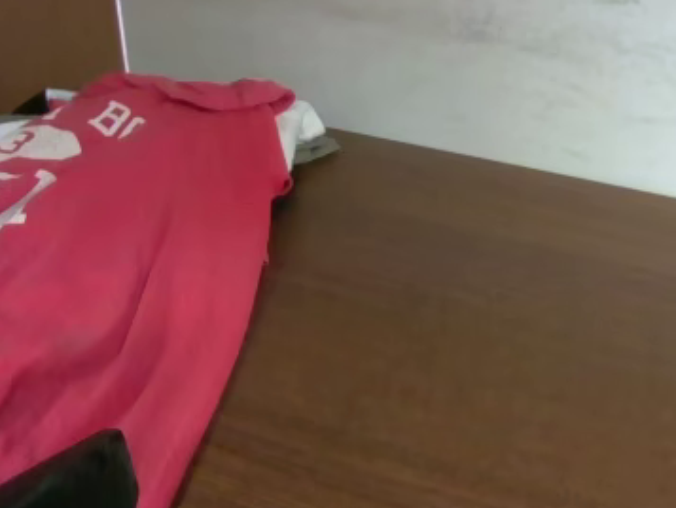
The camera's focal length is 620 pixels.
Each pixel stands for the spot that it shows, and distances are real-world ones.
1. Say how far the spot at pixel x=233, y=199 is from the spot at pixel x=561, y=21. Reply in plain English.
Somewhere around 0.328 m.
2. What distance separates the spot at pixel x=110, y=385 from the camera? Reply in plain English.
The depth is 0.328 m.
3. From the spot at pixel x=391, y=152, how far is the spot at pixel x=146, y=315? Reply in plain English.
About 0.330 m apart.
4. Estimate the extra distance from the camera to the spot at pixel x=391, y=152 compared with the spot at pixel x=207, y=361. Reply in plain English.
Roughly 0.268 m.
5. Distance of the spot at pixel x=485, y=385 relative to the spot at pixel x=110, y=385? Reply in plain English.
About 0.196 m apart.
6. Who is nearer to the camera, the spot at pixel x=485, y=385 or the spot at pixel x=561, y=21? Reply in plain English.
The spot at pixel x=485, y=385, I think.
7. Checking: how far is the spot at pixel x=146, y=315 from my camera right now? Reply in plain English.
I'd say 0.365 m.
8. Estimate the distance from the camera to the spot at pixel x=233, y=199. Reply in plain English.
It's roughly 0.458 m from the lens.
